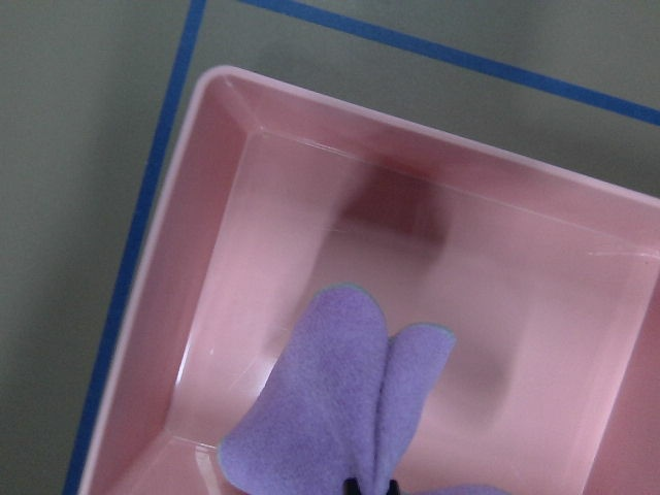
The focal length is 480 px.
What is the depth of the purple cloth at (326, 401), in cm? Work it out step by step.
Real span ~ 6.1 cm
Edges: (270, 374), (409, 441)
Apparent span = sqrt((409 - 270)**2 + (441 - 374)**2) = 154 px
Distance from the camera = focal length * real span / apparent span = 480 * 6.1 / 154 = 19.0 cm
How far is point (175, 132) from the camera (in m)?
0.322
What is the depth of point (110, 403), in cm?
22.9
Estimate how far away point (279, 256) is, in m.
0.326
